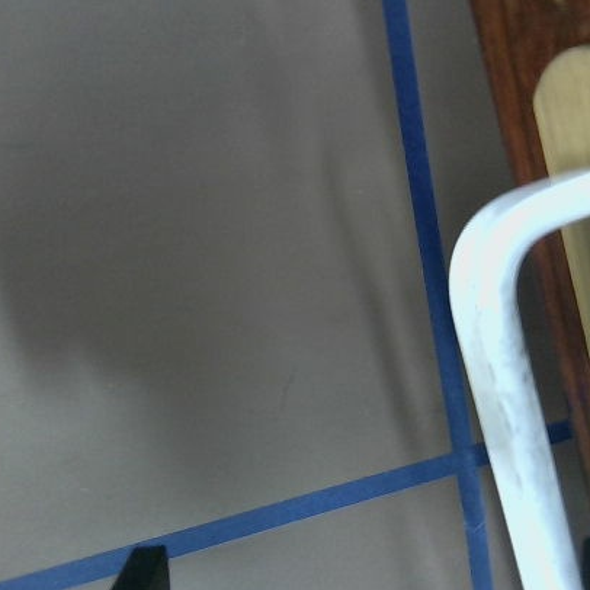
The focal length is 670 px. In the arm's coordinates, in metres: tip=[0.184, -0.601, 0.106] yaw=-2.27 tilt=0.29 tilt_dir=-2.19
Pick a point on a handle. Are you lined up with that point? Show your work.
Handle: pixel (509, 387)
Spot straight below the gripper: (267, 435)
Error right in the picture ~ 0.017 m
Error up in the picture ~ 0.045 m
Picture right, in the arm's axes = (cos(yaw), sin(yaw)) = (cos(-2.27), sin(-2.27)) = (-0.644, -0.765)
Picture up, in the arm's axes = (-sin(yaw), cos(yaw)) = (0.765, -0.644)
Move = error right * picture right + error up * picture up = 0.017 * (-0.644, -0.765) + 0.045 * (0.765, -0.644) = (0.023, -0.042) m
Goal = tip + move = (0.184, -0.601) + (0.023, -0.042) = (0.207, -0.643) m
Distance to move = sqrt(0.023**2 + (-0.042)**2) = 0.048 m
Lined up (within 0.02 m)? 0.048 >= 0.02, so no
